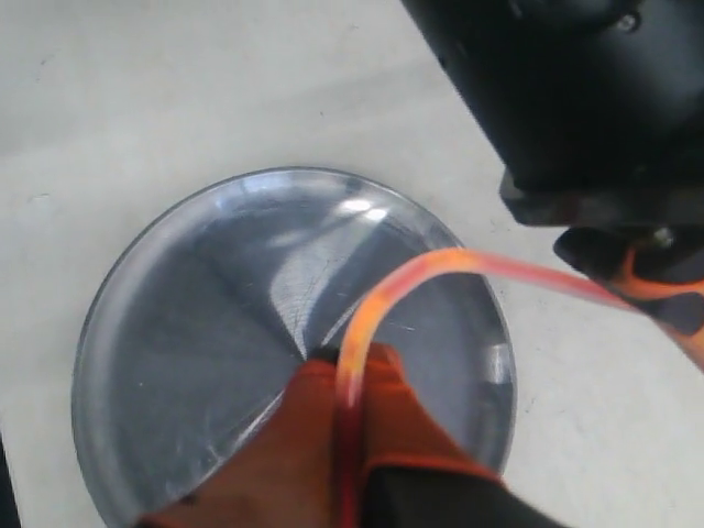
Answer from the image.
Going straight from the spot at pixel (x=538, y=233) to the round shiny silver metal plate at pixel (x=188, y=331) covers 25 cm.
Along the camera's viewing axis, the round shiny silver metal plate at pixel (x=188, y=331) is 32 cm out.
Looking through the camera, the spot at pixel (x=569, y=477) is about 34 cm away.
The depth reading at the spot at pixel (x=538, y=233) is 39 cm.
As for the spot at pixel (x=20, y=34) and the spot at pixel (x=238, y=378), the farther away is the spot at pixel (x=20, y=34).
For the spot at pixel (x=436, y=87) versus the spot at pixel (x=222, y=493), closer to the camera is the spot at pixel (x=222, y=493).
